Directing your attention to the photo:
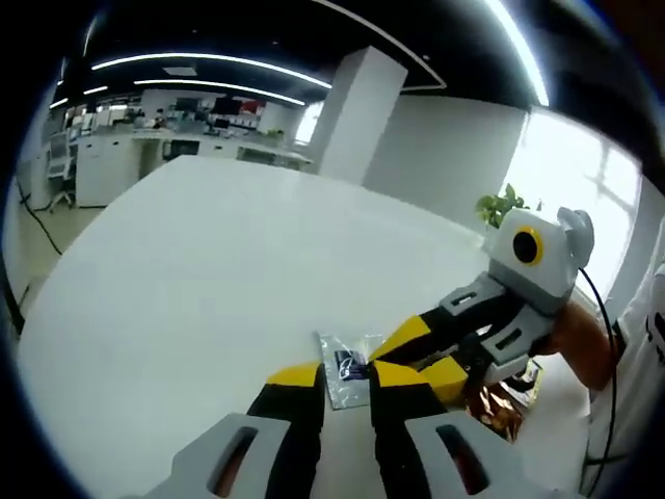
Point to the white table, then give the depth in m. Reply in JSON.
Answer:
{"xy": [209, 270], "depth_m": 0.151}

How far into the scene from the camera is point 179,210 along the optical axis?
211 mm

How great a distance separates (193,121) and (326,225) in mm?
5312

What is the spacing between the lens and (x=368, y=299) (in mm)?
198

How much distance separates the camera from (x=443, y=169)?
2466mm

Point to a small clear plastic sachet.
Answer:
(344,366)

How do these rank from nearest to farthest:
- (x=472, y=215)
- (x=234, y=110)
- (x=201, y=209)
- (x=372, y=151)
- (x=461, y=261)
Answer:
(x=201, y=209), (x=461, y=261), (x=472, y=215), (x=372, y=151), (x=234, y=110)

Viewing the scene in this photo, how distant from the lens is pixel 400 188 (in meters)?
3.017

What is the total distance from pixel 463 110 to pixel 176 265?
10.823 ft

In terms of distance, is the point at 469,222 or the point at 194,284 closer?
the point at 194,284

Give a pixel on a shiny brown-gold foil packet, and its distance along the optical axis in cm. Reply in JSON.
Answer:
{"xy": [506, 395], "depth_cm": 12.8}

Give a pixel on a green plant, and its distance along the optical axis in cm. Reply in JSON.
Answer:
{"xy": [504, 204], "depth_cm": 84.3}

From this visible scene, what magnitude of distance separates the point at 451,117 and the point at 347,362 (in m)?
3.275

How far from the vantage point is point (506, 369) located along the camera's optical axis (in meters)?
0.092

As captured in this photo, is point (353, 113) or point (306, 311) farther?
point (353, 113)

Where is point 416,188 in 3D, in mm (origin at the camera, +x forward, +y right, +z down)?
(2811, 1011, -1008)

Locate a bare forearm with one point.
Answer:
(583, 342)

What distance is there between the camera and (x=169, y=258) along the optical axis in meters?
0.140

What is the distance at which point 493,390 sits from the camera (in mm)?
133

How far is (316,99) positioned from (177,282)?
18.077 feet

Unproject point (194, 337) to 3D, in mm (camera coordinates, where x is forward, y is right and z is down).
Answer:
(99, -84, 43)

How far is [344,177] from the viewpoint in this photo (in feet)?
8.900
